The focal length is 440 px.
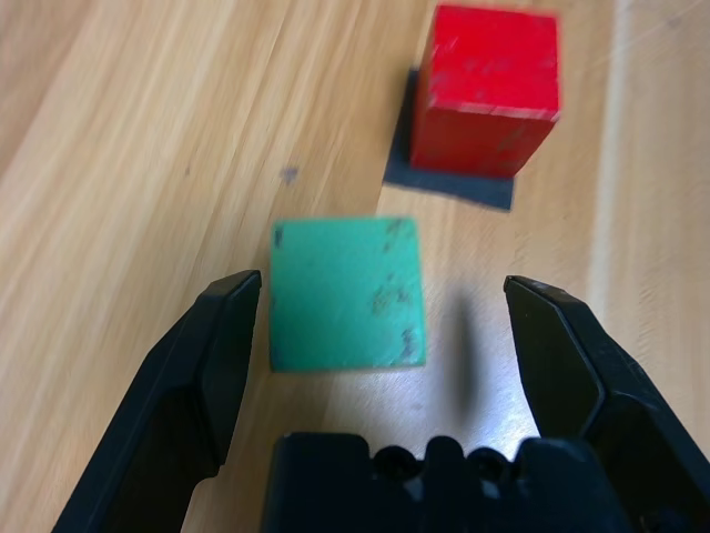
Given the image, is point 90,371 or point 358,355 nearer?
point 358,355

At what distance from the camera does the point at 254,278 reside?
116 millimetres

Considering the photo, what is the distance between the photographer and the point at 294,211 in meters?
0.16

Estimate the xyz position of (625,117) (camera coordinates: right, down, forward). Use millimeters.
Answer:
(107, -60, 172)

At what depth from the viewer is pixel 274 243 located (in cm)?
11.2

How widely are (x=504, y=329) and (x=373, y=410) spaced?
0.168 feet

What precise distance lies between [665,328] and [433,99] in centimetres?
10.9

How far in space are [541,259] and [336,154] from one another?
0.275ft

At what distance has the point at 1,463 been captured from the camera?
0.438ft

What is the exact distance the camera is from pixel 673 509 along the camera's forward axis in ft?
0.21

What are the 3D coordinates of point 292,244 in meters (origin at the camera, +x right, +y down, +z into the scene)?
(-0.016, -0.006, 0.112)

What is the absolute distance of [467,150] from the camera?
0.486 ft

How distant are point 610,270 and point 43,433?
0.20 m

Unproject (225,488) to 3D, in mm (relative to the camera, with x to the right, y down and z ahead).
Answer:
(-40, 67, 133)

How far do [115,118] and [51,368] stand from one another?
95 mm

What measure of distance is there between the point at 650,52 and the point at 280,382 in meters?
0.20

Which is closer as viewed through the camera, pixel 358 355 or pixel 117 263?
pixel 358 355

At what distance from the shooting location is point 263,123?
0.555 ft

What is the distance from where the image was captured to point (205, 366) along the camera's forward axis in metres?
0.08

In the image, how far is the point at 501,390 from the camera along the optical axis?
0.463 ft

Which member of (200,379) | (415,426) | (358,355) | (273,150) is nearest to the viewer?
(200,379)

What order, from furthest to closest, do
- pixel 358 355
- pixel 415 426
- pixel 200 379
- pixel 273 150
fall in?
pixel 273 150 → pixel 415 426 → pixel 358 355 → pixel 200 379
